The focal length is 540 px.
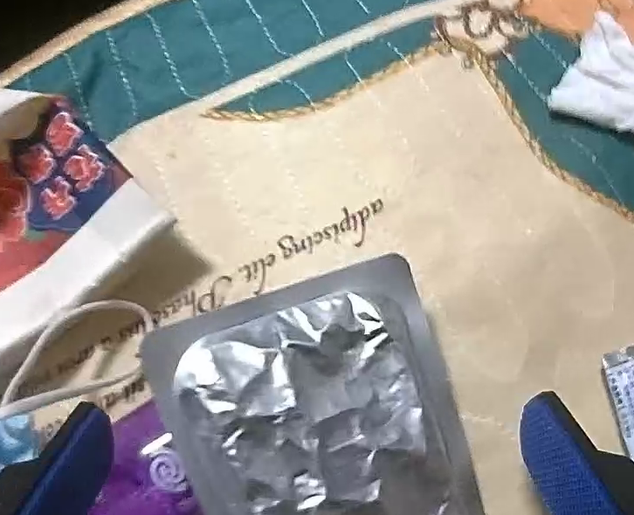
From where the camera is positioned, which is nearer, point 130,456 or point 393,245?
point 130,456

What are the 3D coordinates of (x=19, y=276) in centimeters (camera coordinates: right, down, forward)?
(-8.6, 0.5, 13.9)

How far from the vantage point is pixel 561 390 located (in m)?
0.14

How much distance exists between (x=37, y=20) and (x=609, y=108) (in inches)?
23.42

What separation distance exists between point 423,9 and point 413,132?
0.06 meters

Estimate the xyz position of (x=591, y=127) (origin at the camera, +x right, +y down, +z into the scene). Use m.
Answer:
(0.098, -0.047, 0.171)

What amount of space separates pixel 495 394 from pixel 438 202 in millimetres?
61

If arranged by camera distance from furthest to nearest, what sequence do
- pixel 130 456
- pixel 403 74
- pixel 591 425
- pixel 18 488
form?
pixel 403 74
pixel 591 425
pixel 130 456
pixel 18 488

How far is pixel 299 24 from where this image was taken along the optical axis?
0.624 feet

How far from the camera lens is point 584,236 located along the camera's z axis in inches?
6.18

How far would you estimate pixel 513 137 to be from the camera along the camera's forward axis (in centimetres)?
17.0

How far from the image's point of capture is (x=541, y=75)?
7.07 inches

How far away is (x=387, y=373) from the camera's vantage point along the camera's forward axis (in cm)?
11.5

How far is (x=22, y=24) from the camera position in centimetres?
51.7

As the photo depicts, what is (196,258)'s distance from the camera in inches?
6.26

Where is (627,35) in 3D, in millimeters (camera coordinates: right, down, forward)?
(122, -88, 173)

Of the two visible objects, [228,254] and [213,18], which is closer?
[228,254]

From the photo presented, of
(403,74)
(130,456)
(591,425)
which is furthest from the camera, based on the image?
(403,74)

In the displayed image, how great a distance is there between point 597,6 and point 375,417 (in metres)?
0.20

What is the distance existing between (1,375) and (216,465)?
77 millimetres

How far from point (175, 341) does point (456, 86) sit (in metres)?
0.13

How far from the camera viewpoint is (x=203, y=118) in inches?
7.00

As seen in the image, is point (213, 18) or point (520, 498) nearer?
point (520, 498)
